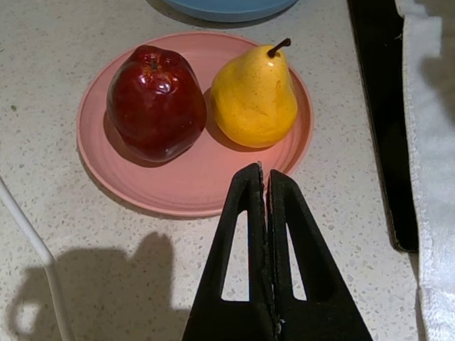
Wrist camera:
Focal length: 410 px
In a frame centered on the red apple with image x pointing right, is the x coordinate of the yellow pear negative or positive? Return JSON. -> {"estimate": "positive"}
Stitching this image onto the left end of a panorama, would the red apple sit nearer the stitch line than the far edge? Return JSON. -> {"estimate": "no"}
